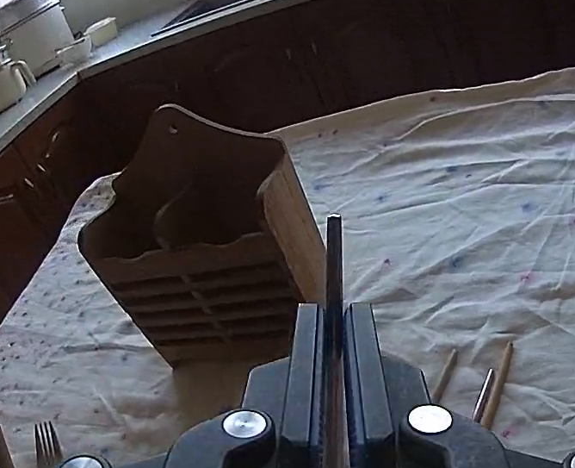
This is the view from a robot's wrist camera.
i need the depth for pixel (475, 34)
~116.8 cm.
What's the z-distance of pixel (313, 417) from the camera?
~8.5 cm.
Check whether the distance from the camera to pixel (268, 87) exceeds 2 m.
No.
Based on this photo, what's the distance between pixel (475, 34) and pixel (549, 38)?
~19.0 cm.
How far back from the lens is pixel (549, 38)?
~111.8 cm.
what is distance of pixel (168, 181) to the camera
~37.4 cm.
